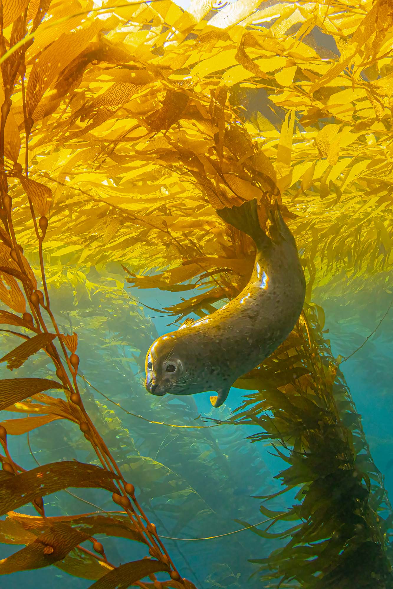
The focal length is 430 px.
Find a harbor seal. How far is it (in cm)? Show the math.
Pixel: (235, 319)
Edge pixels: (179, 393), (294, 238)
Apparent size = √((294 − 179)² + (393 − 238)²) = 193 px
Physical size ≈ 95.0 cm
Depth = focal length × physical size ÷ apparent size = 430 × 95.0 ÷ 193 = 211.7 cm
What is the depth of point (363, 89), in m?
2.911
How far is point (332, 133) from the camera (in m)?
2.980
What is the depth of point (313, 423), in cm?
299.5
